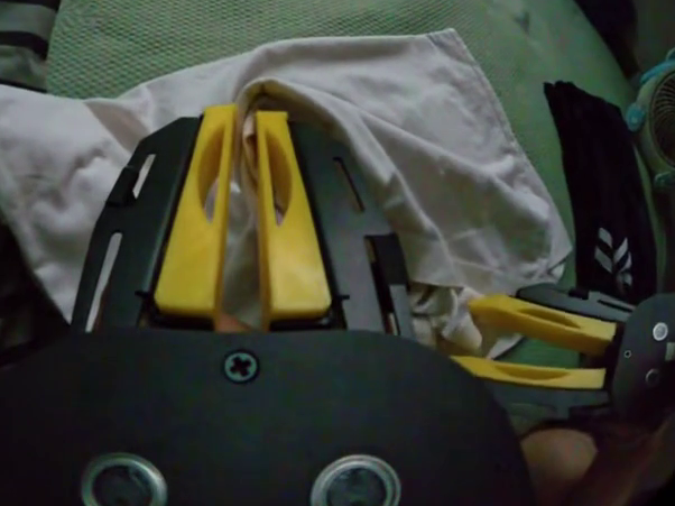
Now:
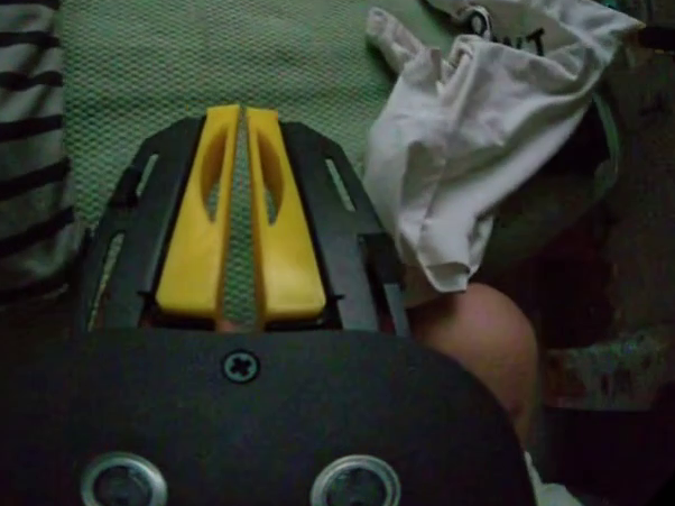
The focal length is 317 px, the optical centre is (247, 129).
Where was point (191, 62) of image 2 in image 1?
hidden
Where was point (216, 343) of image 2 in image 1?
on the gripper
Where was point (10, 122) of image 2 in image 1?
out of view
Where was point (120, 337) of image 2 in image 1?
on the gripper
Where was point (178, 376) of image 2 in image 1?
on the gripper
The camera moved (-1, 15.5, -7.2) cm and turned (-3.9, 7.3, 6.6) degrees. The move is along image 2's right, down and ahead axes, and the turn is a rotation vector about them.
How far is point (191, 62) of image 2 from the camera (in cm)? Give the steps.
Match in image 1: hidden, so can't triangulate
Depth: about 29.6 cm
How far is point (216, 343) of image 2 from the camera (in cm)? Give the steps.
Match in image 1: it moves with the camera, so can't triangulate
Depth: about 5.0 cm
